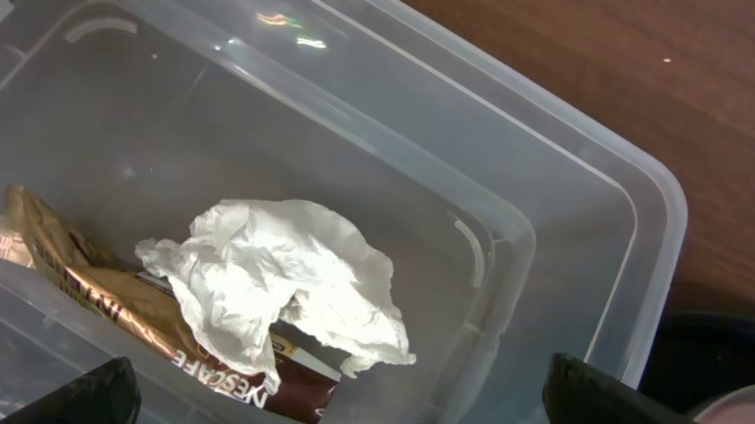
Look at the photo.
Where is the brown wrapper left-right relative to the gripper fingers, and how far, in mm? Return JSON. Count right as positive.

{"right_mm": -137}

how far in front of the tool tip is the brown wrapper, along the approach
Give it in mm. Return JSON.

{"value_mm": 94}

